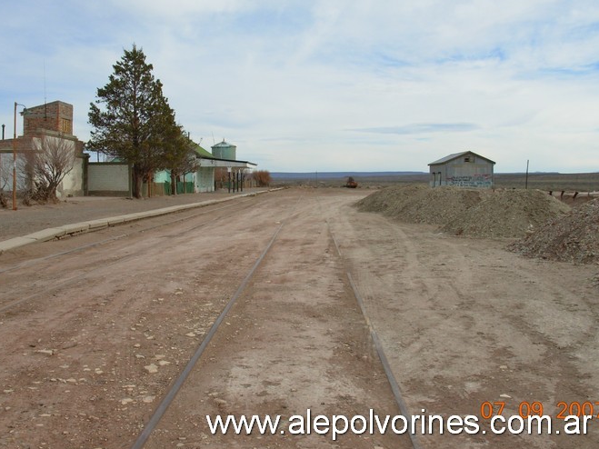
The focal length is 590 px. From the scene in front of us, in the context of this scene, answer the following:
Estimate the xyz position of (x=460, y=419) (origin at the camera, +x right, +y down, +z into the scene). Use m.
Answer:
(1.25, 1.51, 4.62)

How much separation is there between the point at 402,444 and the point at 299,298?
491 cm

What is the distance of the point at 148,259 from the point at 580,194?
94.7 ft

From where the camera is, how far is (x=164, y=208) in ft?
108

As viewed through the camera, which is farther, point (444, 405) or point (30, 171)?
point (30, 171)

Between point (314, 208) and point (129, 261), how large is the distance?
23552 mm

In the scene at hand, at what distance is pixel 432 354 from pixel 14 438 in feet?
13.2

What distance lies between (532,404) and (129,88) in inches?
1698

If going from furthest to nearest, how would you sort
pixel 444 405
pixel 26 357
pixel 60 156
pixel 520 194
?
1. pixel 60 156
2. pixel 520 194
3. pixel 26 357
4. pixel 444 405

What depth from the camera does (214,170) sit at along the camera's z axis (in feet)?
258

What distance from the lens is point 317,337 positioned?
22.6ft

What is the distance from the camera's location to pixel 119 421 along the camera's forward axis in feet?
14.8

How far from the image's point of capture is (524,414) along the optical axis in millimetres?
4728

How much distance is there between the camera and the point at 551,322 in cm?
775

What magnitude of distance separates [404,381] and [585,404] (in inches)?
59.2

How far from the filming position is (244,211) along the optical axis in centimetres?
3287

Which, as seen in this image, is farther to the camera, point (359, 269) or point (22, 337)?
point (359, 269)

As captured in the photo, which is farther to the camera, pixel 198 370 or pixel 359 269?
pixel 359 269

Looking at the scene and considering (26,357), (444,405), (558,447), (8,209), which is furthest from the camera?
(8,209)

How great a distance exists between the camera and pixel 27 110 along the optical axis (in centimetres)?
4377

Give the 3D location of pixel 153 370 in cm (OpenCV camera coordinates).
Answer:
(-139, 139, 566)

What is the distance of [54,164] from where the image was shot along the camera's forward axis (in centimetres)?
3531

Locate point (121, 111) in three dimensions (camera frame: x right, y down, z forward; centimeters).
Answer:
(-1310, -832, 4362)
